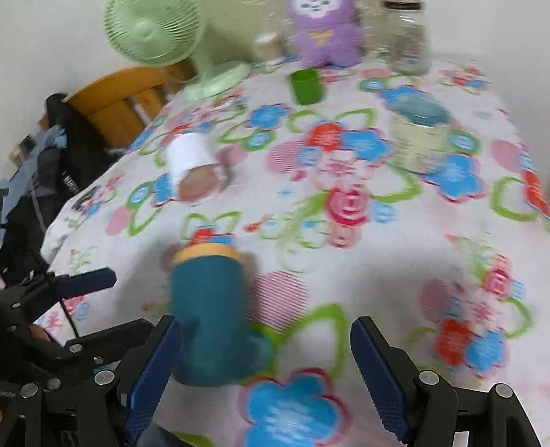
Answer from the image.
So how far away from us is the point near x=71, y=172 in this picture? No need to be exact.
86 cm
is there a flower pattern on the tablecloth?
yes, there is
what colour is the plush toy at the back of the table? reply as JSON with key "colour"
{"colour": "purple"}
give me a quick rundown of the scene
A table with a bright floral cloth, seen past black gripper parts at the bottom and left edges. A teal cylindrical container with a tan top is nearest, with a white cylindrical item and a jar further back. A desk fan and a plush toy are at the far side.
